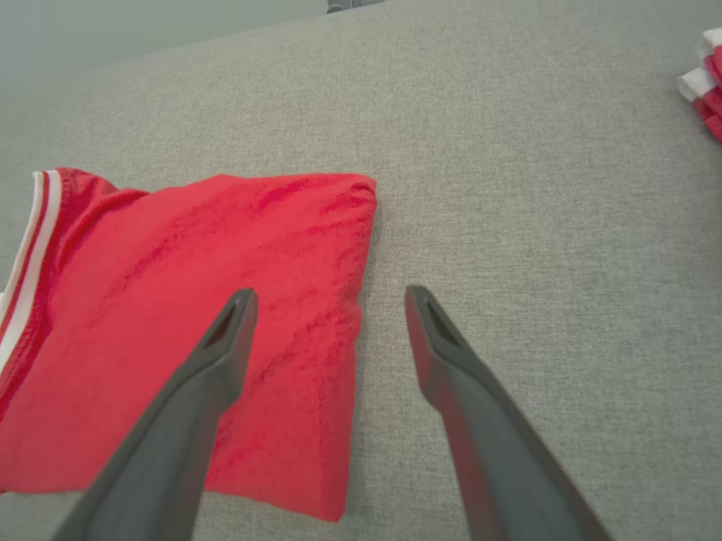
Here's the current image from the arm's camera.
Prompt: checking depth order, the surface at x=674, y=30 or the surface at x=13, y=500 nearer the camera? Reply in plain English.
Response: Of the surface at x=674, y=30 and the surface at x=13, y=500, the camera is closer to the surface at x=13, y=500.

Prompt: The surface at x=629, y=387 is it farther from camera than the surface at x=687, y=61?
Response: No.

Prompt: Along the viewing direction, how far away is the surface at x=15, y=216? Reply in plain English.
Response: Along the camera's viewing axis, the surface at x=15, y=216 is 28.1 centimeters out.

Prompt: What's the depth to the surface at x=374, y=495? Reply in plain English.
Response: The photo places the surface at x=374, y=495 at a depth of 16.8 centimeters.

Prompt: camera to the surface at x=254, y=253 distance pls
Reply in plain English.
Response: The surface at x=254, y=253 is at a depth of 18.8 centimeters.

